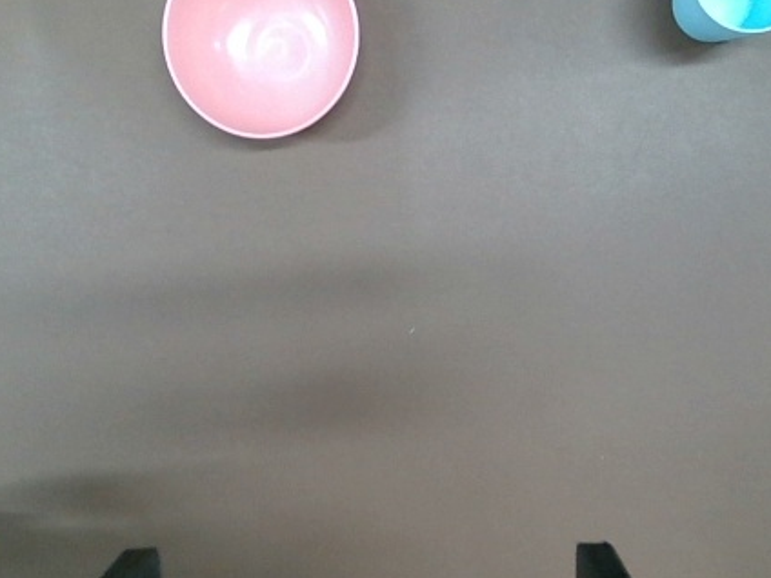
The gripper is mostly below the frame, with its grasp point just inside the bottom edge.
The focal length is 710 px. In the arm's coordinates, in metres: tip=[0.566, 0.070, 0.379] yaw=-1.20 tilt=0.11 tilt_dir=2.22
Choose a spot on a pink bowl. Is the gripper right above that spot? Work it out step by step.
Pink bowl: at (259, 11)
Where the gripper would land: (452, 304)
Offset right in the picture ≈ -0.133 m
Offset up in the picture ≈ 0.212 m
Picture right, in the arm's axes = (cos(yaw), sin(yaw)) = (cos(-1.20), sin(-1.20)) = (0.362, -0.932)
Picture up, in the arm's axes = (-sin(yaw), cos(yaw)) = (0.932, 0.362)
Move = offset right × picture right + offset up × picture up = -0.133 × (0.362, -0.932) + 0.212 × (0.932, 0.362) = (0.149, 0.201) m
New position = tip + move = (0.566, 0.070) + (0.149, 0.201) = (0.715, 0.271) m
Distance to move = √(0.149² + 0.201²) = 0.250 m
Lined up (within 0.02 m)? 0.250 ≥ 0.02, so no
